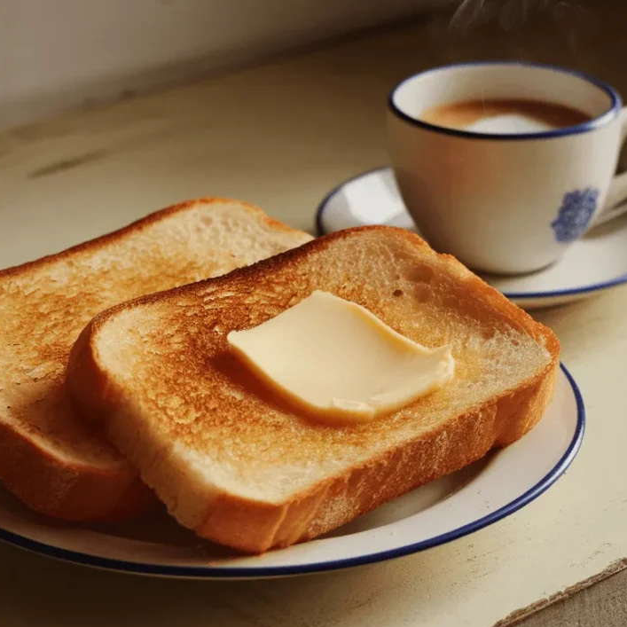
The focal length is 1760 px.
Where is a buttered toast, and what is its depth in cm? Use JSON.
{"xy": [278, 444], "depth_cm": 48.7}
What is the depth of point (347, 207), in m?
0.688
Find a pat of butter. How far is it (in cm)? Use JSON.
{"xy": [340, 360], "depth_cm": 50.3}
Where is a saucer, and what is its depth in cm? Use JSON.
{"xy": [550, 284], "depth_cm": 64.5}
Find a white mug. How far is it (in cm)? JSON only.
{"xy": [516, 170], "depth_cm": 62.3}
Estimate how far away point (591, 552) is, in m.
0.499
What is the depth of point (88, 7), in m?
0.902
